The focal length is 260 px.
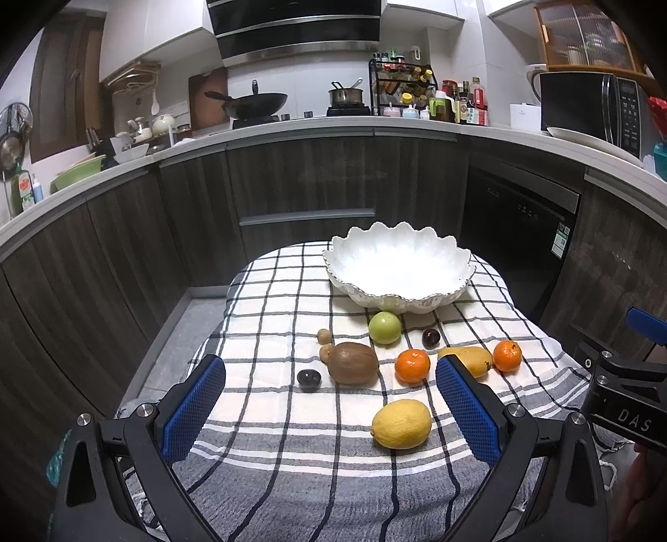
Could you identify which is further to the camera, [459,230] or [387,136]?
[459,230]

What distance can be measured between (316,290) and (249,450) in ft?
1.05

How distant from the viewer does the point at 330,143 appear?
0.88 meters

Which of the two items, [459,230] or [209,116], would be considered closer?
[459,230]

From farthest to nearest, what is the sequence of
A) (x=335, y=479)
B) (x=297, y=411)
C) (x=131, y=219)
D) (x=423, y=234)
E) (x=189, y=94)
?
(x=189, y=94) → (x=131, y=219) → (x=423, y=234) → (x=297, y=411) → (x=335, y=479)

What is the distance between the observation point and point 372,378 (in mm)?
317

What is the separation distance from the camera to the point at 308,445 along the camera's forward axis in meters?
0.24

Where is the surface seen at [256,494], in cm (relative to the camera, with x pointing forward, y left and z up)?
(18.6, 7.5, -21.3)

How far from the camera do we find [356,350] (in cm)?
30.0

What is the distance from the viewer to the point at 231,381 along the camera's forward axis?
319 millimetres

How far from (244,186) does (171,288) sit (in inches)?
24.03

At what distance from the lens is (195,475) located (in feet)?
0.63

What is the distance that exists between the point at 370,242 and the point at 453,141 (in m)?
0.69

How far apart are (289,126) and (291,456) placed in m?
0.97

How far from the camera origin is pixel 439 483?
18.5cm

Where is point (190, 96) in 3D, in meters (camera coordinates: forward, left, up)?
(1.090, 0.870, 1.159)

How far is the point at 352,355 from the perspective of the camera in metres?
0.29

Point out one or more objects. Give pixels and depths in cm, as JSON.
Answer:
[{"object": "white bowl", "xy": [399, 271], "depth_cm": 52.9}]
